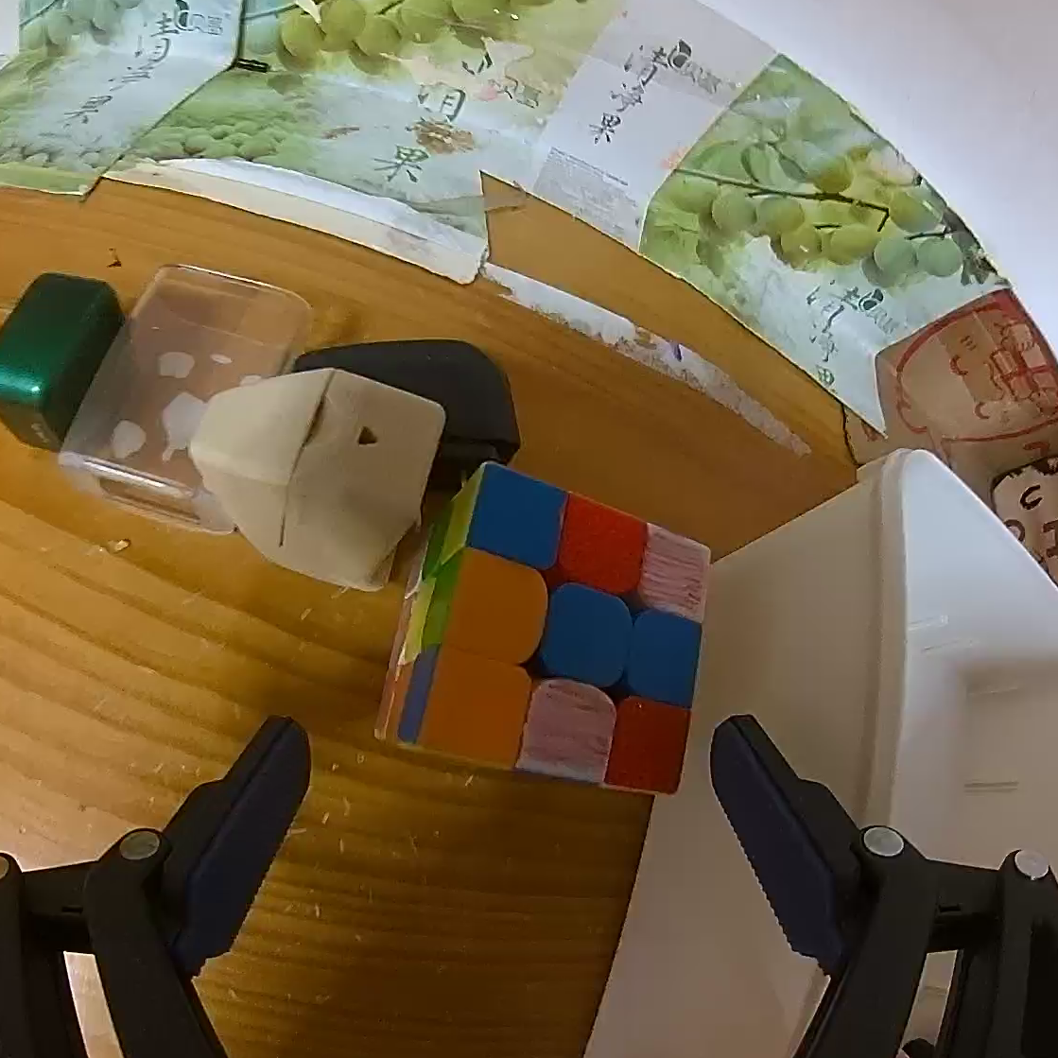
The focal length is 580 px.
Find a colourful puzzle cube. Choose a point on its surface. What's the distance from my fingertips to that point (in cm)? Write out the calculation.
Where the fingertips would meet: at (503, 718), depth ≈ 13.1 cm
Colourful puzzle cube: at (547, 641), depth ≈ 10.4 cm
Forward = object depth − fingertip depth = 10.4 − 13.1 = -2.7 cm
Right of the fingertips ≈ 0.8 cm
Down from the fingertips ≈ -2.1 cm
Total distance = √(forward² + right² + down²) = √((-2.7)² + 0.8² + (-2.1)²) = 3.5 cm
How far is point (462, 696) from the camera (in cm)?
9.7
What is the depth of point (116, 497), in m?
0.125
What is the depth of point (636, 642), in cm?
11.1
